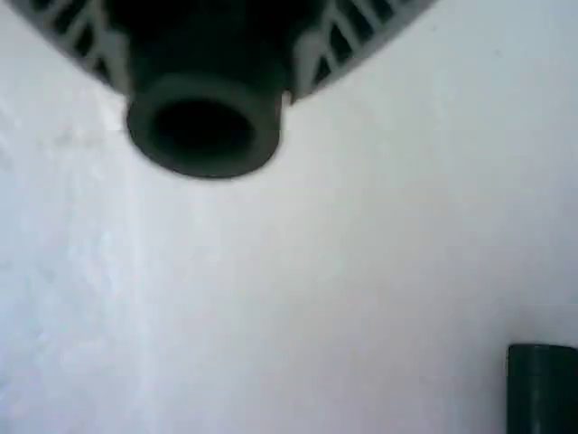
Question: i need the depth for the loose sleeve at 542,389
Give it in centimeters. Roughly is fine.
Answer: Estimated at 20 cm.

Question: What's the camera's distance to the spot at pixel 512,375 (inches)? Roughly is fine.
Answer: I'd estimate 8 in.

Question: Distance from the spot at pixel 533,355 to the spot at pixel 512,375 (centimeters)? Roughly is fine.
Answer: ~2 cm

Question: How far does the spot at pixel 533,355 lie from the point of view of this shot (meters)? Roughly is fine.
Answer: 0.20 m, roughly.

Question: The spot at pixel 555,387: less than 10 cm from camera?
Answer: no

